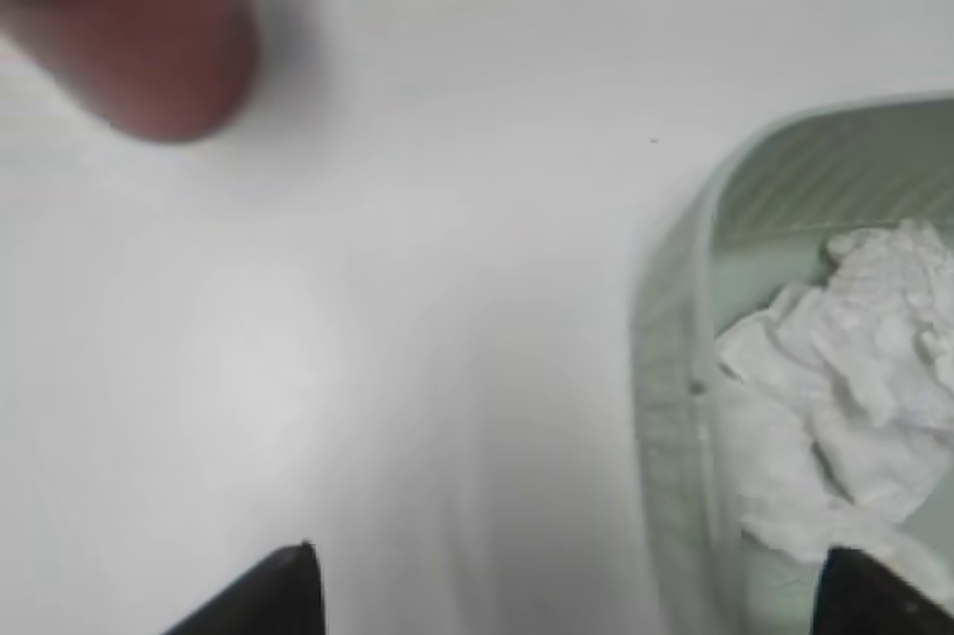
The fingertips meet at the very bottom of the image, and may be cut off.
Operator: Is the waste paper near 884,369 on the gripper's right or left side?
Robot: right
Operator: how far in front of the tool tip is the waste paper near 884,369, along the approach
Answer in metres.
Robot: 0.146 metres
